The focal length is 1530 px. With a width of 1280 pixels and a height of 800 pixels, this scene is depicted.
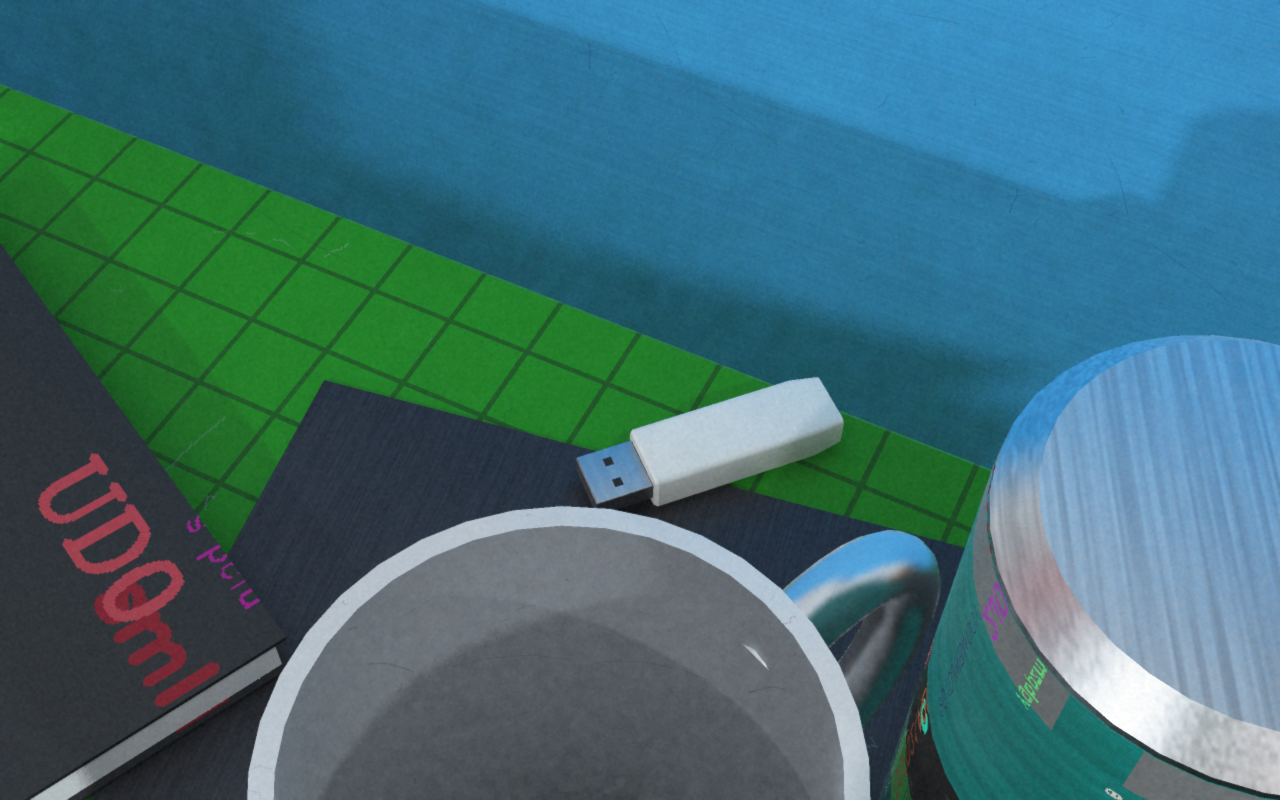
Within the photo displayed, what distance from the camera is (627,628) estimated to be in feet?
0.716

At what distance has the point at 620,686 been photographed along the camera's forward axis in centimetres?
23.3

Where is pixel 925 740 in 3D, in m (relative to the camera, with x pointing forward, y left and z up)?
(0.182, -0.034, -0.040)

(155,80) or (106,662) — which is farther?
(155,80)

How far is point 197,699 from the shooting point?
0.273m

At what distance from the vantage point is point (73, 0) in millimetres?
661

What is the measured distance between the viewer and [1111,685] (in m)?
0.139

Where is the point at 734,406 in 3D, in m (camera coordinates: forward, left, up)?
(0.311, -0.019, -0.001)

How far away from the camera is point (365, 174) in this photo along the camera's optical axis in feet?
2.153

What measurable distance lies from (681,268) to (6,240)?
0.993 ft

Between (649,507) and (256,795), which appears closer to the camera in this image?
(256,795)

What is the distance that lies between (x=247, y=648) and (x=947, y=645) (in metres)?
0.148

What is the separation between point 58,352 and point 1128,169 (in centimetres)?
31.8

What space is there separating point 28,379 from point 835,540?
0.543 ft

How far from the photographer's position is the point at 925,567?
218mm

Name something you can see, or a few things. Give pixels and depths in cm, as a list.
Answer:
- USB stick (713, 446): 30.5 cm

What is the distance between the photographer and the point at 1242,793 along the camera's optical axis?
0.136m

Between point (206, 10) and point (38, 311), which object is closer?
point (38, 311)
